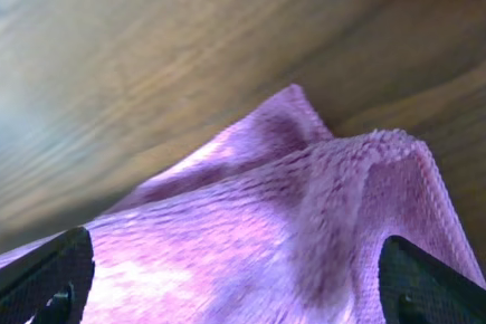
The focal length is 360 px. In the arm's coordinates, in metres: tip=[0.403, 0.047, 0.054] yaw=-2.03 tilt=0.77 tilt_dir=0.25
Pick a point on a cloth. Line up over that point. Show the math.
Cloth: pixel (239, 243)
Going straight down, the gripper lands at: (302, 236)
Gap right in the image ≈ -0.029 m
Gap up in the image ≈ -0.005 m
Image right, in the arm's axes = (cos(yaw), sin(yaw)) = (cos(-2.03), sin(-2.03)) = (-0.443, -0.896)
Image up, in the arm's axes = (-sin(yaw), cos(yaw)) = (0.896, -0.443)
Move = gap right × image right + gap up × image up = -0.029 × (-0.443, -0.896) + (-0.005) × (0.896, -0.443) = (0.008, 0.028) m
Goal = tip + move = (0.403, 0.047) + (0.008, 0.028) = (0.411, 0.075) m
Distance to move = √(0.008² + 0.028²) = 0.029 m
Lined up before moving (within 0.02 m)? 0.029 ≥ 0.02, so no
